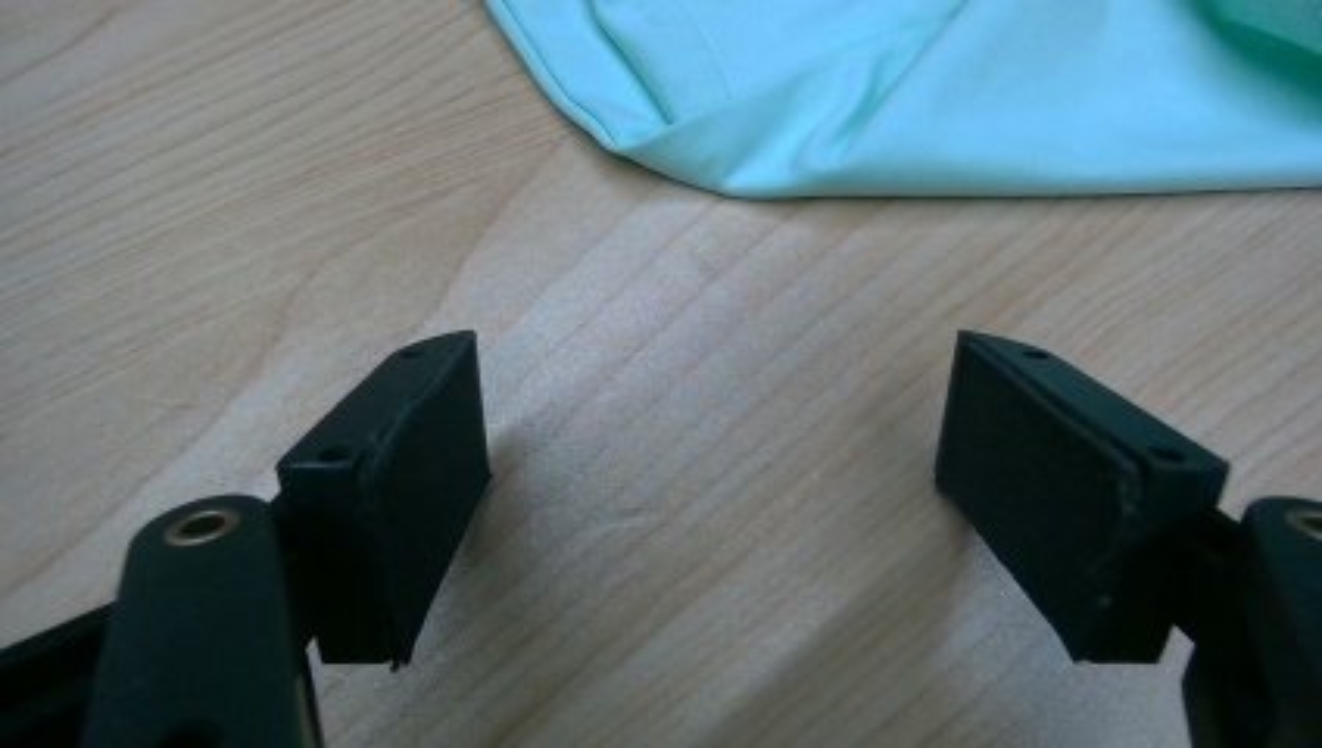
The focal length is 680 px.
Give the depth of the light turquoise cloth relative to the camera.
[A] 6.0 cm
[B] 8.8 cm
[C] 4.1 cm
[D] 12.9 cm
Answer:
[D] 12.9 cm
